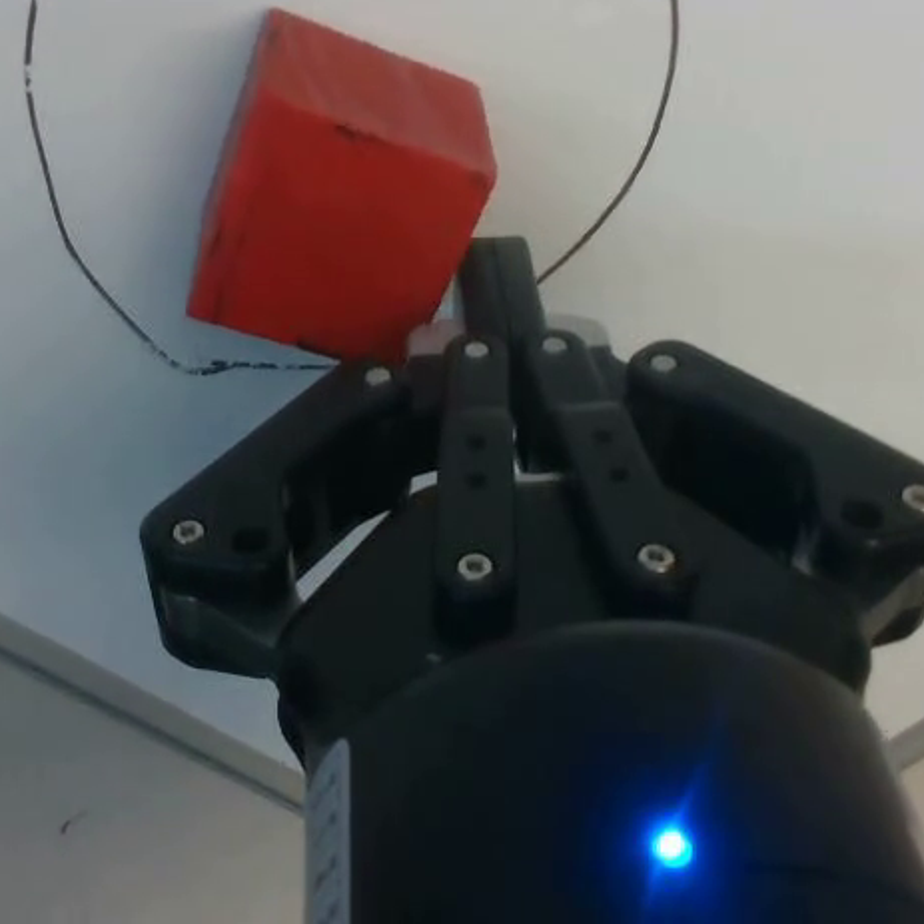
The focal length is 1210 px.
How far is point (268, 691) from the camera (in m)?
0.398
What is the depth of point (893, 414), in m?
0.337
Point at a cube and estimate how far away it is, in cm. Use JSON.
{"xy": [336, 186], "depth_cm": 22.6}
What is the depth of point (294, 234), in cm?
23.3
